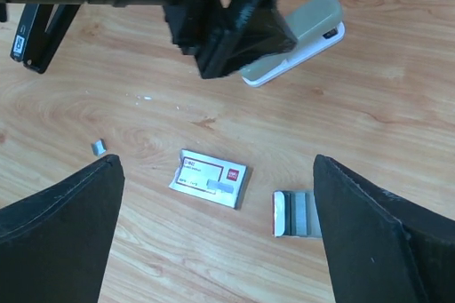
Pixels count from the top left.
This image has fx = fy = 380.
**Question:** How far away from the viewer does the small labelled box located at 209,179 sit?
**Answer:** 35.0 cm

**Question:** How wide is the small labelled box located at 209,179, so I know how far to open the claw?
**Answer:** 3.9 cm

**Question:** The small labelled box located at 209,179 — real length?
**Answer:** 6.7 cm

